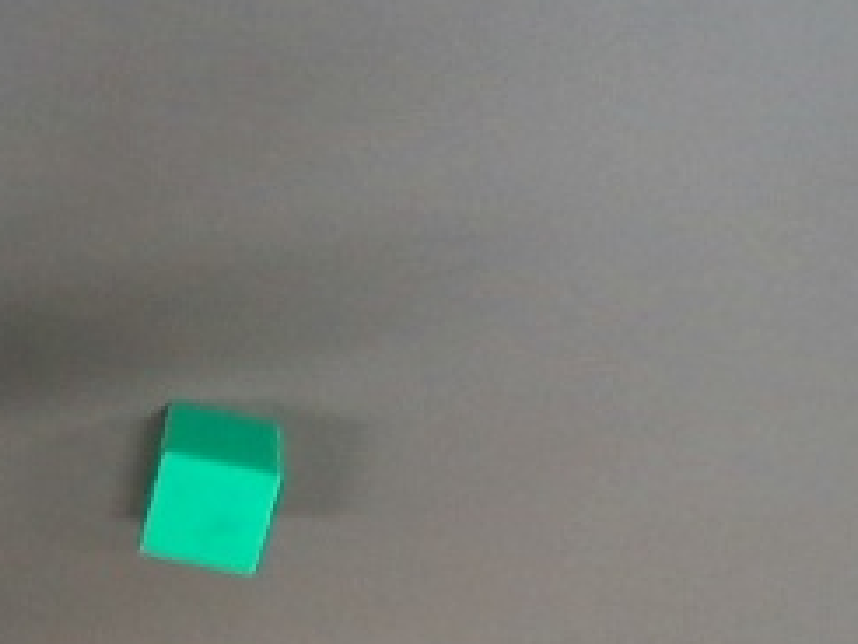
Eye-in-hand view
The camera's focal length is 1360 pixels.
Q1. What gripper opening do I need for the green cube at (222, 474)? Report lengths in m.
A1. 0.035 m

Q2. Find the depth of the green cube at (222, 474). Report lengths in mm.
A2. 402 mm

